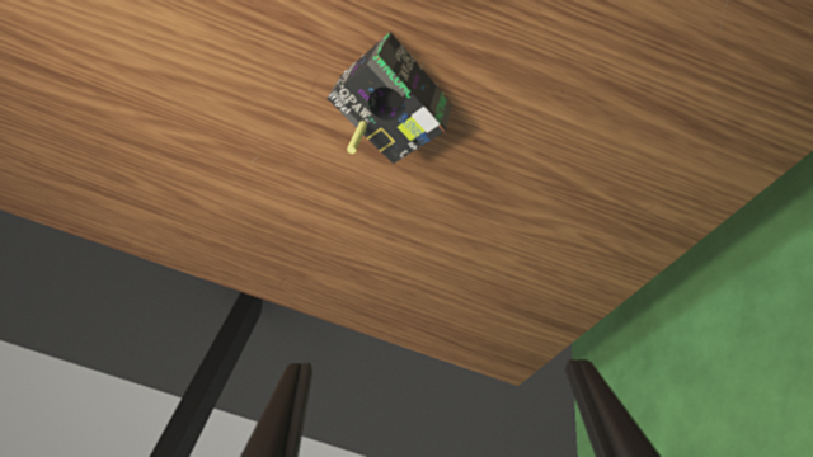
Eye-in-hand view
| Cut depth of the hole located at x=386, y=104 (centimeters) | 2.4 |
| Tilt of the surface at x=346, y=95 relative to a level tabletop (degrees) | 0 |
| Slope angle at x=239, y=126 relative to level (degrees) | 0 |
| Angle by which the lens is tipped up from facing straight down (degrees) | 47 |
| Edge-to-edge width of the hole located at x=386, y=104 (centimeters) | 3.4 |
